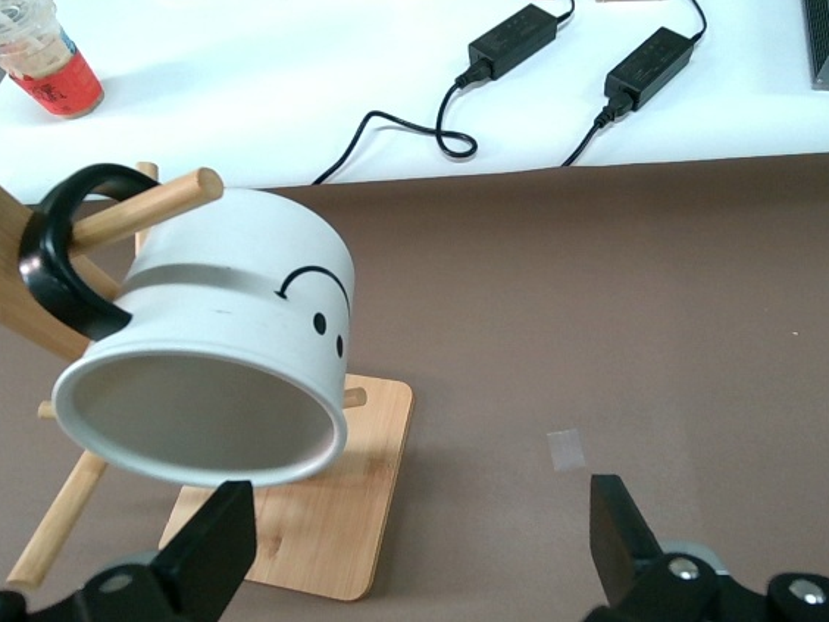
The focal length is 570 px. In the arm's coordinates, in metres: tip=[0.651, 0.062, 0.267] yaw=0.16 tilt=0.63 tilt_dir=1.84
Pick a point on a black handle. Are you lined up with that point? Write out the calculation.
Black handle: at (53, 283)
Going straight down, the gripper lands at: (482, 561)
Error right in the image ~ -0.108 m
Error up in the image ~ 0.055 m
Image right, in the arm's axes = (cos(yaw), sin(yaw)) = (cos(0.16), sin(0.16)) = (0.987, 0.159)
Image up, in the arm's axes = (-sin(yaw), cos(yaw)) = (-0.159, 0.987)
Move = error right * image right + error up * image up = -0.108 * (0.987, 0.159) + 0.055 * (-0.159, 0.987) = (-0.115, 0.037) m
Goal = tip + move = (0.651, 0.062) + (-0.115, 0.037) = (0.536, 0.099) m
Distance to move = sqrt((-0.115)**2 + 0.037**2) = 0.121 m
Lined up (within 0.02 m)? 0.121 >= 0.02, so no
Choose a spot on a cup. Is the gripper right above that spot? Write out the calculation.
Cup: at (210, 375)
Going straight down, the gripper lands at: (482, 561)
Error right in the image ~ -0.090 m
Error up in the image ~ 0.050 m
Image right, in the arm's axes = (cos(yaw), sin(yaw)) = (cos(0.16), sin(0.16)) = (0.987, 0.159)
Image up, in the arm's axes = (-sin(yaw), cos(yaw)) = (-0.159, 0.987)
Move = error right * image right + error up * image up = -0.090 * (0.987, 0.159) + 0.050 * (-0.159, 0.987) = (-0.097, 0.035) m
Goal = tip + move = (0.651, 0.062) + (-0.097, 0.035) = (0.554, 0.097) m
Distance to move = sqrt((-0.097)**2 + 0.035**2) = 0.103 m
Lined up (within 0.02 m)? 0.103 >= 0.02, so no
